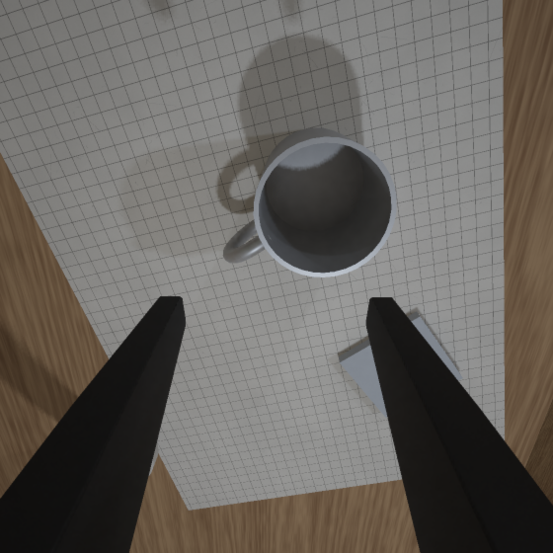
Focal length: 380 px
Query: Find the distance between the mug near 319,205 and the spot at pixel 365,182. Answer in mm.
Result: ~40 millimetres
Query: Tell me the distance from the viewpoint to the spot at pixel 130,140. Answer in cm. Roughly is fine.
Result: ~29 centimetres
